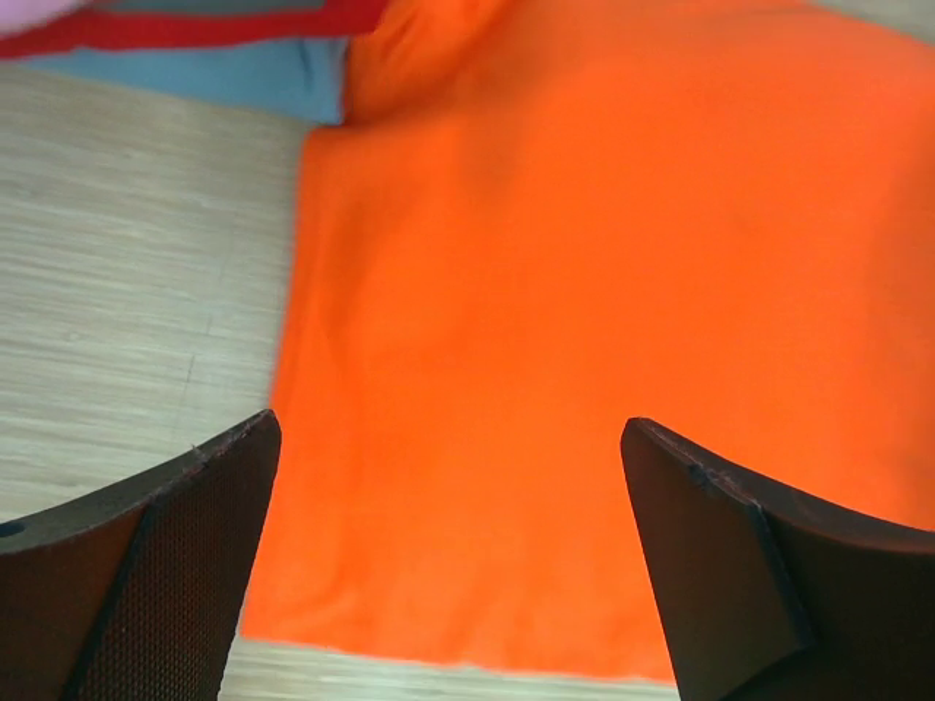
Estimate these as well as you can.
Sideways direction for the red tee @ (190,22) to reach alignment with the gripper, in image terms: right.
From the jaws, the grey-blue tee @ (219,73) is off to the left as seen in the photo.
